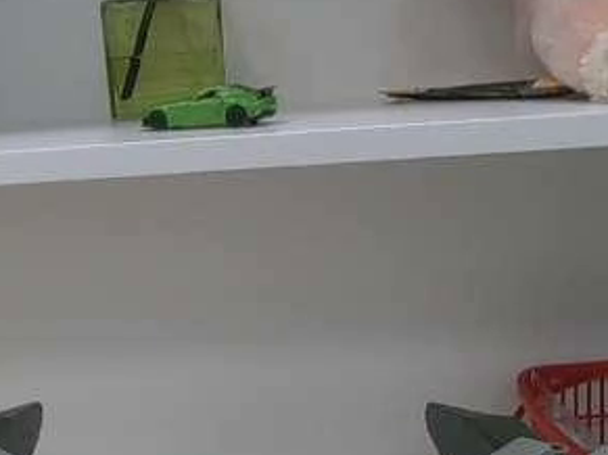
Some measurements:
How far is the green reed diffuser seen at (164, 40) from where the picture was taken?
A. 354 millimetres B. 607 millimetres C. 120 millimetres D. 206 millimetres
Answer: B.
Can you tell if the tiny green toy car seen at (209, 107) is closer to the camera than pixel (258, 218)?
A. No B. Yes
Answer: B.
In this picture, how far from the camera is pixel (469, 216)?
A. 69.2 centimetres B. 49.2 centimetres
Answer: A.
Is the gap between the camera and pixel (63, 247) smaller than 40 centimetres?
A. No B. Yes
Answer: A.
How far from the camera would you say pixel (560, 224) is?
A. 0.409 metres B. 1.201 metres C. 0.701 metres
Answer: C.
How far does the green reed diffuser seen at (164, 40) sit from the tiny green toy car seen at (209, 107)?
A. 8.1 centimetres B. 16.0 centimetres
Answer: B.
